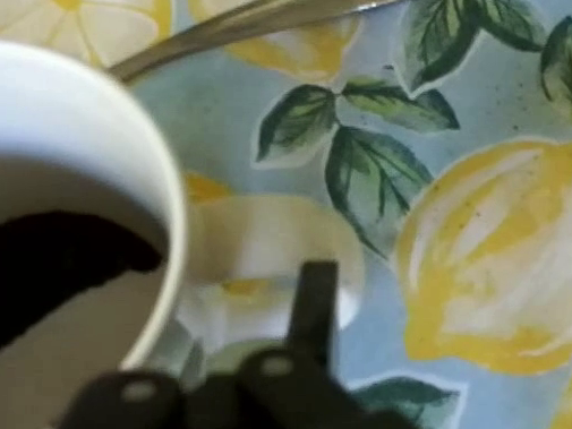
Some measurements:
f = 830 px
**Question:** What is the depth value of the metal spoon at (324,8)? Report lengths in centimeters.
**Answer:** Around 28.0 centimeters.

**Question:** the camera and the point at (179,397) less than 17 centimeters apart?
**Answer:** yes

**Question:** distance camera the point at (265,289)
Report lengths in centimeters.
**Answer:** Depth: 23.5 centimeters.

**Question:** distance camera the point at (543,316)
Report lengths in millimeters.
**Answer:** Close to 244 millimeters.

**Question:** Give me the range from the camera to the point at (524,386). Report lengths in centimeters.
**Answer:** 23.6 centimeters, roughly.

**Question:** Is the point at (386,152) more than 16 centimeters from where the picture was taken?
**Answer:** yes

